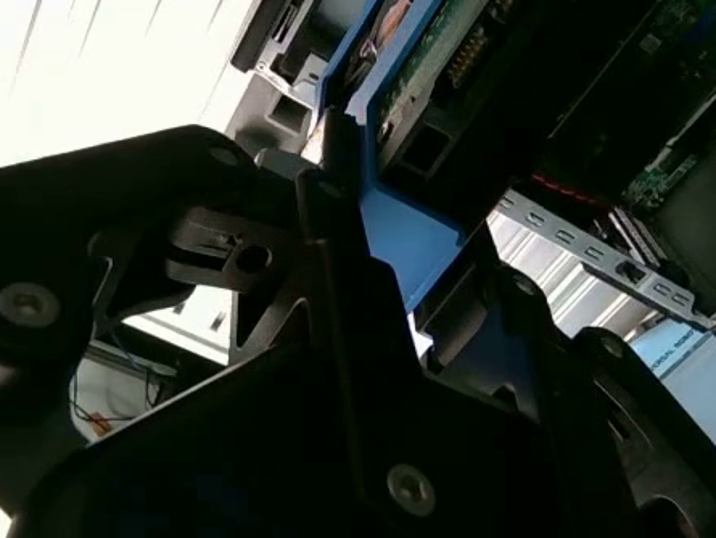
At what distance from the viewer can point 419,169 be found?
5.06 inches

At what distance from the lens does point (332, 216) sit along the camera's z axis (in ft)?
0.351

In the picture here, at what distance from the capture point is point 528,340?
10.6cm

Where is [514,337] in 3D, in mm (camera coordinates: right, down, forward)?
(27, 12, 110)

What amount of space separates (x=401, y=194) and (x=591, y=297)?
52.5 cm

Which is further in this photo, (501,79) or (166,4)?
(166,4)

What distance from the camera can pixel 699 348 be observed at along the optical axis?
594 mm

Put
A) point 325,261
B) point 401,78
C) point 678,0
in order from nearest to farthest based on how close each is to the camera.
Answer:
point 325,261 < point 401,78 < point 678,0

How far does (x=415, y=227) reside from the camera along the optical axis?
5.14 inches

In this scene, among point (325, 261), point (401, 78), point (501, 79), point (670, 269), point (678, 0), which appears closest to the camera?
point (325, 261)

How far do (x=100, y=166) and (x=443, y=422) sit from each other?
0.060 metres

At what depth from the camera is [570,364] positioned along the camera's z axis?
0.102 meters

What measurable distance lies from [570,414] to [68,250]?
0.071 meters

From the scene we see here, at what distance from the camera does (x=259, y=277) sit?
0.363 ft

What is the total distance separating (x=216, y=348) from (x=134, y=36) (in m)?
0.317

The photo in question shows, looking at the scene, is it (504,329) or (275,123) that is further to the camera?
(275,123)

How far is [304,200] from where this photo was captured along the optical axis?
0.355ft

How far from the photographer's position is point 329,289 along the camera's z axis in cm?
8.9

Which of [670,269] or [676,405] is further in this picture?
[670,269]

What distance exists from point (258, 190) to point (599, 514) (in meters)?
0.071

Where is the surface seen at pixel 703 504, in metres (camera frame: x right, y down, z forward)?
(0.051, 0.035, 0.097)

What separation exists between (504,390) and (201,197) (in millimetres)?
58

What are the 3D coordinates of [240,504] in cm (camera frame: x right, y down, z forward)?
(-1.2, 2.3, 6.4)
